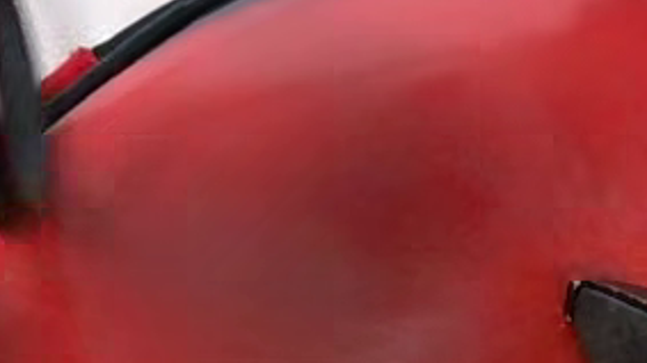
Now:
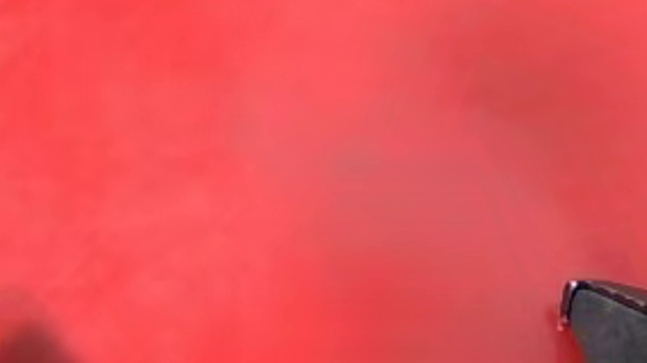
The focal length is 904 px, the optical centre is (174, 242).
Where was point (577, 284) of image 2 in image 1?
on the gripper
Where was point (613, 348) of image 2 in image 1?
on the gripper
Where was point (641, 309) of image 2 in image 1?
on the gripper
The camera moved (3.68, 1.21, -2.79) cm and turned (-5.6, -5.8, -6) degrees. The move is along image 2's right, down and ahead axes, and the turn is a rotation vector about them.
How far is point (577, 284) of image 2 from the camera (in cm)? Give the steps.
In image 1: it moves with the camera, so can't triangulate
Depth ≈ 10.0 cm
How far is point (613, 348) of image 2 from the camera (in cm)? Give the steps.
In image 1: it moves with the camera, so can't triangulate
Depth ≈ 9.2 cm
